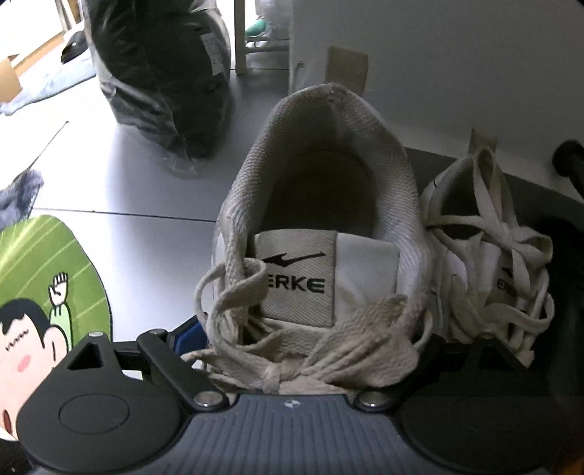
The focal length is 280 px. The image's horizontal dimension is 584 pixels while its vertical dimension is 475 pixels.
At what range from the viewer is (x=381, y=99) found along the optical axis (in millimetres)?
157

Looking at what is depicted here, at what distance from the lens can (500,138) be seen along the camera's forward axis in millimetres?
155

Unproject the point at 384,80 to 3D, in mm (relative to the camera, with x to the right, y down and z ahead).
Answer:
(56, -97, 147)

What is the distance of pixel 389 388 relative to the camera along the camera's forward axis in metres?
0.06

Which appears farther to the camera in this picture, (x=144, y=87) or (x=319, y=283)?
(x=144, y=87)

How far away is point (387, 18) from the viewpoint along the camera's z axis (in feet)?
0.37

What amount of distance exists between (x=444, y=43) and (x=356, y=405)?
18.0 cm

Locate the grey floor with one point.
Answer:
(126, 190)

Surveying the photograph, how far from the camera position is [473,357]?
0.216ft

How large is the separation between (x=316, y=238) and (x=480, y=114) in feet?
0.51

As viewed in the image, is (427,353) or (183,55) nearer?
(427,353)

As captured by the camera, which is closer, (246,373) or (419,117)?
(246,373)

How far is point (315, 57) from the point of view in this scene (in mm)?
142

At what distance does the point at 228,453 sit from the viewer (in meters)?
0.04

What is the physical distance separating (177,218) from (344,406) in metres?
0.31

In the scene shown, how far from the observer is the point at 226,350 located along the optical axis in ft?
0.26

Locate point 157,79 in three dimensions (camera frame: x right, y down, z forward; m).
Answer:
(-0.119, -0.140, 0.199)

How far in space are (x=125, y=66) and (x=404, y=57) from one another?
22.0 cm
